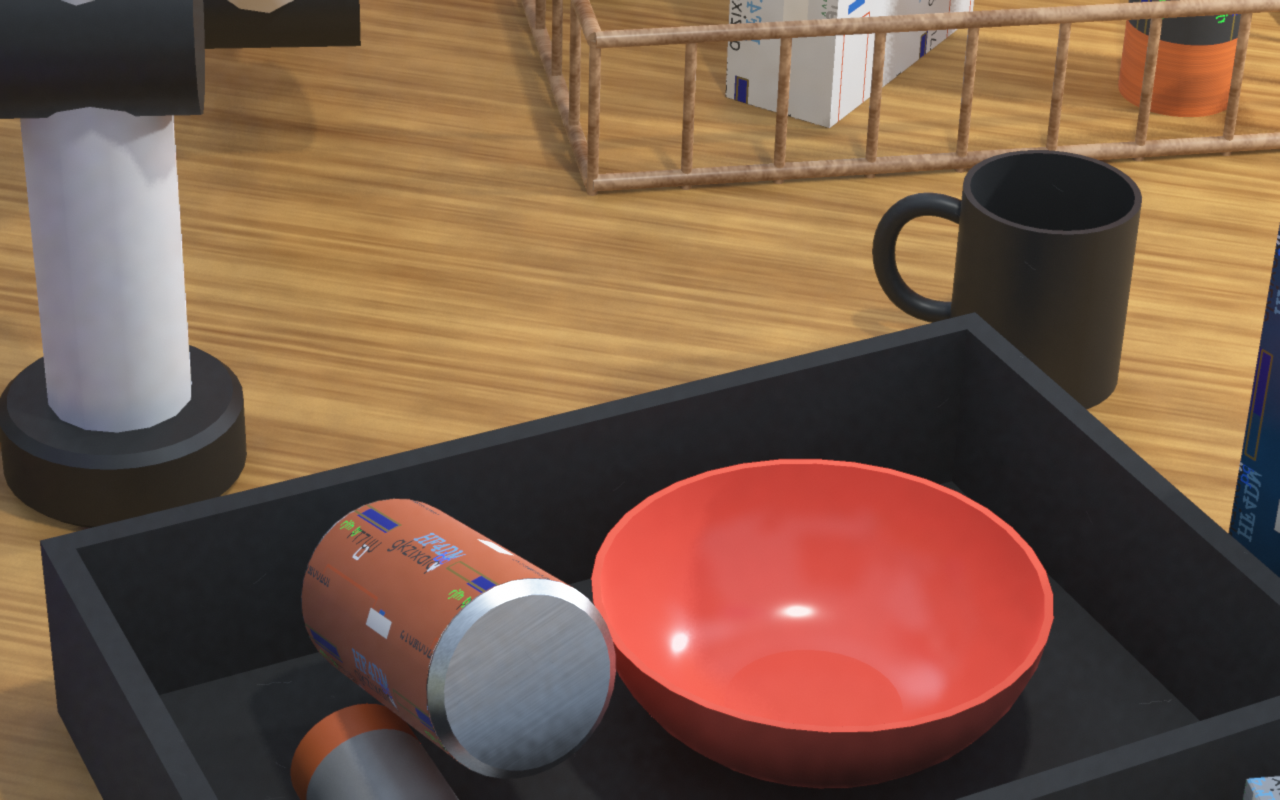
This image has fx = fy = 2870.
**Determine whether the can at (459,637) or pixel (321,268) is closer to the camera.
[A] the can at (459,637)
[B] pixel (321,268)**
[A] the can at (459,637)

**Which lies at the greater depth: pixel (998,220) or pixel (1242,550)?
[A] pixel (1242,550)
[B] pixel (998,220)**
[B] pixel (998,220)

**Estimate how far the mug at (1031,268) lies from pixel (947,185) in the physical scene.
[A] 0.22 m
[B] 0.13 m**
[A] 0.22 m

**What's the depth of the mug at (1031,268) in this frame?
[A] 2.57 m
[B] 1.18 m**
[B] 1.18 m

**From where the camera stands, is the bowl at (821,618) or pixel (713,40) closer?
[A] the bowl at (821,618)
[B] pixel (713,40)**
[A] the bowl at (821,618)

**So which is further, pixel (1079,341) or pixel (947,185)?
[A] pixel (1079,341)
[B] pixel (947,185)**
[B] pixel (947,185)

**What's the depth to pixel (86,351)?
[A] 0.61 m
[B] 2.01 m
[C] 1.10 m**
[C] 1.10 m

**Estimate how far the can at (459,637) lies from the bowl at (821,618) in the physical scene.
[A] 0.21 m
[B] 0.13 m**
[A] 0.21 m

